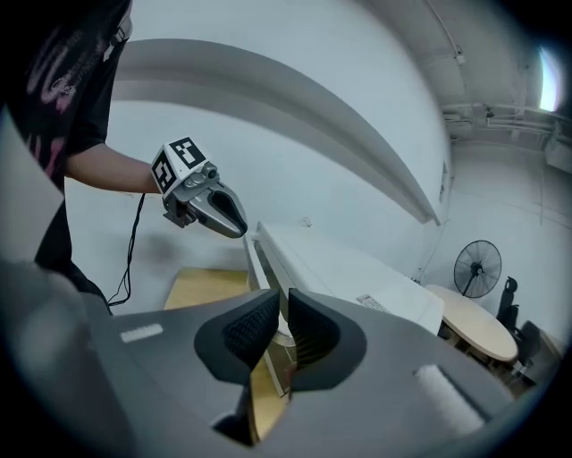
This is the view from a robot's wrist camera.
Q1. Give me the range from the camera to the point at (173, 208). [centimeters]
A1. 18.2

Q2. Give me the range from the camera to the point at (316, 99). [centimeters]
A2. 39.0

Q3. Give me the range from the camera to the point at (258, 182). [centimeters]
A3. 49.5

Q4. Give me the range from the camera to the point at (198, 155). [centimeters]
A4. 19.2

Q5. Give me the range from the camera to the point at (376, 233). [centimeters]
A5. 90.3

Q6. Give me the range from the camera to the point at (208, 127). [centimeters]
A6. 37.0

